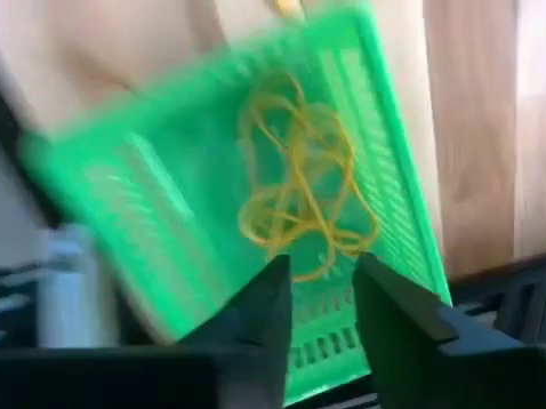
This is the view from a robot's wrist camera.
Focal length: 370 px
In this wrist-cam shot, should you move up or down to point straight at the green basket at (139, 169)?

up

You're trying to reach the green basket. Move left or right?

left

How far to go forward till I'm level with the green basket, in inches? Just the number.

2.5

